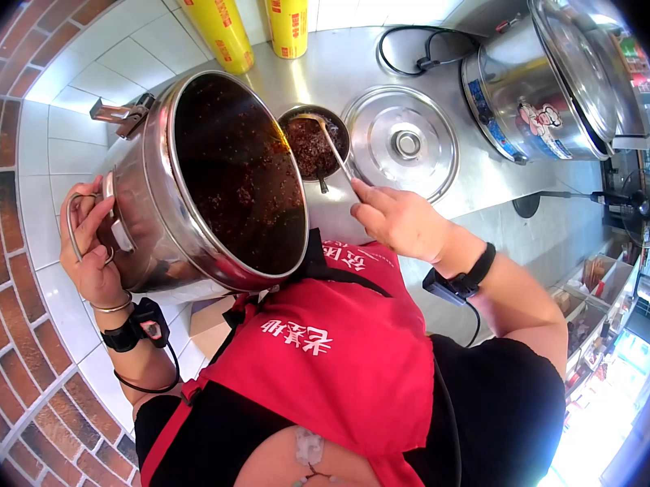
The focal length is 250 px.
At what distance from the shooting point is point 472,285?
0.270 m

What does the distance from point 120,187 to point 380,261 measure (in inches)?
15.74

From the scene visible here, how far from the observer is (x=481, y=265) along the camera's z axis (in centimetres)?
26.3

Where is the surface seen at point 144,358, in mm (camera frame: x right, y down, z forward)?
(-238, 152, 241)

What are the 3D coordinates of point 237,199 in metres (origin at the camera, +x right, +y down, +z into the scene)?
(-0.165, -0.084, 0.448)

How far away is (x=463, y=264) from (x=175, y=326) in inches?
31.31

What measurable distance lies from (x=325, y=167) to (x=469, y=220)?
136.5cm

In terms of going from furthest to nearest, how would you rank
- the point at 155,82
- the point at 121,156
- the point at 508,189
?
1. the point at 508,189
2. the point at 155,82
3. the point at 121,156

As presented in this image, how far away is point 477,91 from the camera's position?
0.510 meters

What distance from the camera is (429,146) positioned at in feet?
1.891

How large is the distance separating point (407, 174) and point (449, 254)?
37.2 centimetres

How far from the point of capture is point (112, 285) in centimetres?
20.2

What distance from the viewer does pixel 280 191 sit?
0.435m

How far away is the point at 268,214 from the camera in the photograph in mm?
438

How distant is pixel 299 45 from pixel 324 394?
667 millimetres

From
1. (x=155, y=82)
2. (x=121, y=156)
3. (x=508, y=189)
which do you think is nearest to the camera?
(x=121, y=156)

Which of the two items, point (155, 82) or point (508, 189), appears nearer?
point (155, 82)

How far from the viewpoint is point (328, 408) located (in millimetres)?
157

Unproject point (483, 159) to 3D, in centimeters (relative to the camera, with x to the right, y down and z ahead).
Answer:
(48.4, -25.8, 62.0)

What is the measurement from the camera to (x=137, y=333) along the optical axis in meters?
0.233

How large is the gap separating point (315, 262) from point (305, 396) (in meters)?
0.227
